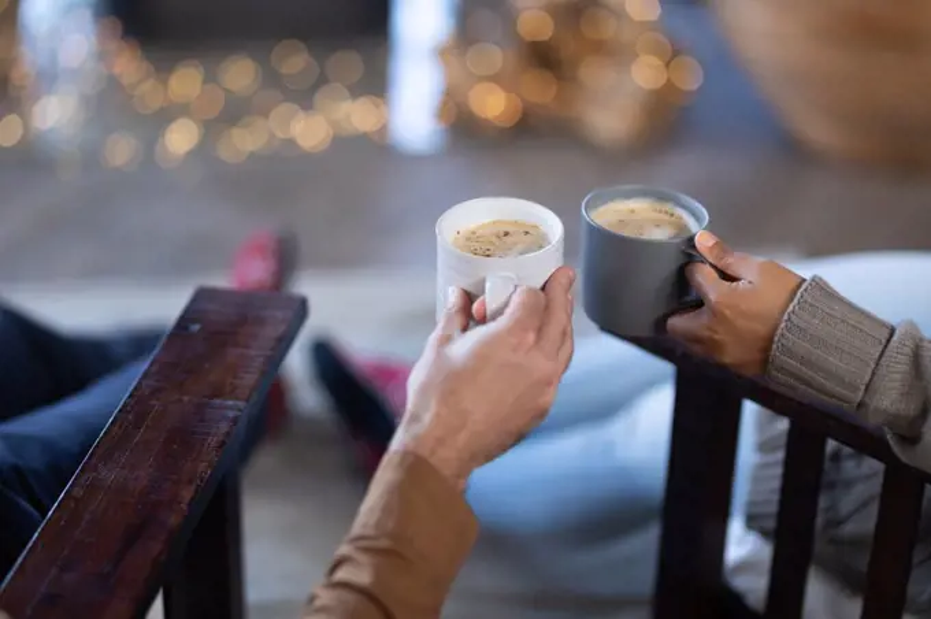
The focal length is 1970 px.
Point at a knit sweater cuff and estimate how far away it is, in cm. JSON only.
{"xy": [827, 347], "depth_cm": 129.9}
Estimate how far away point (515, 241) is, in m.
1.320
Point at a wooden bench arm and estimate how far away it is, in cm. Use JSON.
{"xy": [786, 404], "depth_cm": 134.2}
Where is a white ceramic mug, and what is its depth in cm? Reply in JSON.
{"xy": [494, 267], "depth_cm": 126.2}
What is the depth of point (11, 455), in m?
1.328
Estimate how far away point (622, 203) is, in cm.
138.4
